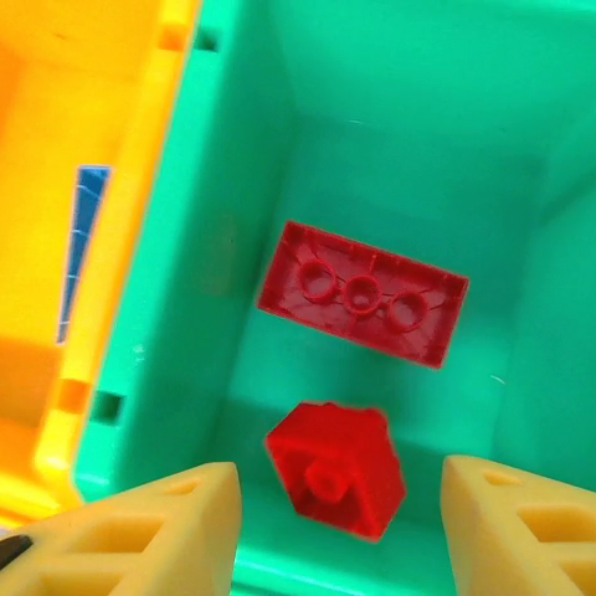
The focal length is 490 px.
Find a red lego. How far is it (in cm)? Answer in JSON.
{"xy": [384, 301], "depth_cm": 15.9}
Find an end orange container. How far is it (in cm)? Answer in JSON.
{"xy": [52, 87], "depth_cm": 19.9}
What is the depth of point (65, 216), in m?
0.193
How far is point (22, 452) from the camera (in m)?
0.154
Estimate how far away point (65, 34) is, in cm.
17.3
